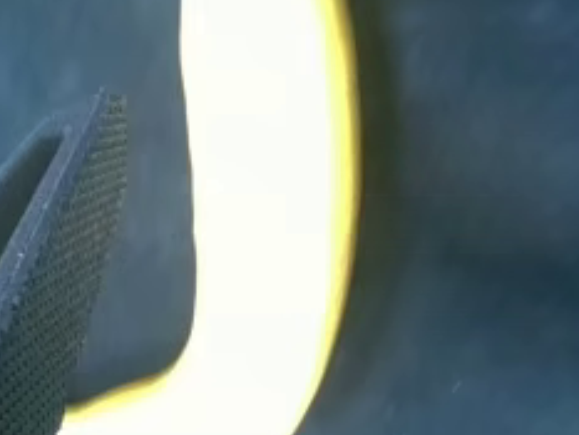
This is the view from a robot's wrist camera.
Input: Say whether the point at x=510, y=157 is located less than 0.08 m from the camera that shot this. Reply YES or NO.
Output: NO
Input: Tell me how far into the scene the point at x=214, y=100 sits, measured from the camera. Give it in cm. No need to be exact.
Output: approx. 17 cm
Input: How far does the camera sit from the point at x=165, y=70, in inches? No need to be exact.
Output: approx. 8 in
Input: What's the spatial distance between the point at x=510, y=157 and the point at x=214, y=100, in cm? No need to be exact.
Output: approx. 7 cm
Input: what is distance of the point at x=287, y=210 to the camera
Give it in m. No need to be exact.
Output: approx. 0.18 m
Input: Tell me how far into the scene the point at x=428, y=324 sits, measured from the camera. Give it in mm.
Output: approx. 215 mm
